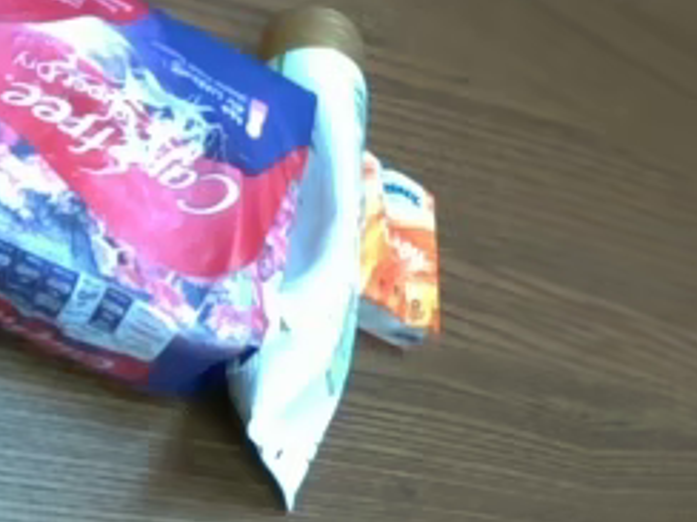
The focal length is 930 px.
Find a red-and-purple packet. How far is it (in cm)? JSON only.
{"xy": [87, 166], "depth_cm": 29.3}
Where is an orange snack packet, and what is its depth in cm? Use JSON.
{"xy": [398, 315], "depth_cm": 39.1}
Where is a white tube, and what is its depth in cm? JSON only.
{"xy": [289, 377], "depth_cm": 32.7}
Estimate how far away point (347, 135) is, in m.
0.372
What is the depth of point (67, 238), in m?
0.284
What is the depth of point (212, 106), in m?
0.325
